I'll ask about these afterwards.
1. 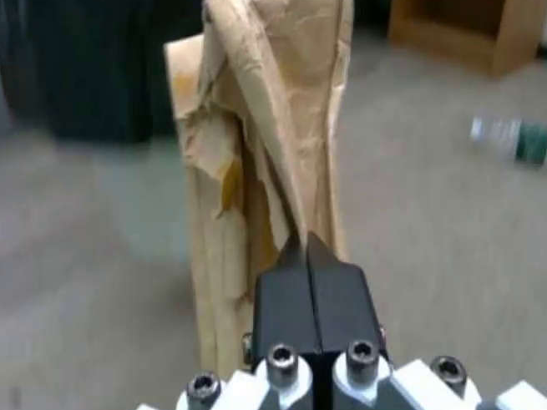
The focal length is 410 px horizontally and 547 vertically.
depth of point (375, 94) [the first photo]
113.9 cm
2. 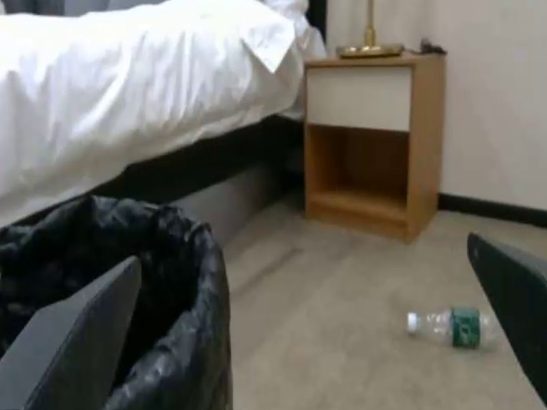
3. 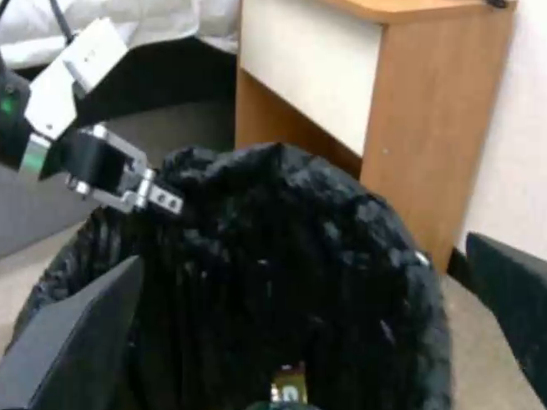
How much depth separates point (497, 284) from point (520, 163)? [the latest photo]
62.9 cm
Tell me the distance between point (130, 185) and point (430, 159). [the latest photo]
54.1 cm
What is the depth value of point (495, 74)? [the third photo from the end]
125.5 cm
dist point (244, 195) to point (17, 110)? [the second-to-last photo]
83.1 cm
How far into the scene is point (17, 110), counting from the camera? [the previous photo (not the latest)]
72.2 cm
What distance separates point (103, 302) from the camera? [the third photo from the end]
54.9 cm
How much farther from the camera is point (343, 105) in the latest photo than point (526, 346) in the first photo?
12.3 cm
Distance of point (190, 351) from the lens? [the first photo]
49.1 cm
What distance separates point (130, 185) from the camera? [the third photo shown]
31.3 cm
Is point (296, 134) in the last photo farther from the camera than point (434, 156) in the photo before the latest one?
No
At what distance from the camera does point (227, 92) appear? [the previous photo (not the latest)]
115.0 cm
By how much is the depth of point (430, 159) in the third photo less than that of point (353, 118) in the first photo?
32.2 cm
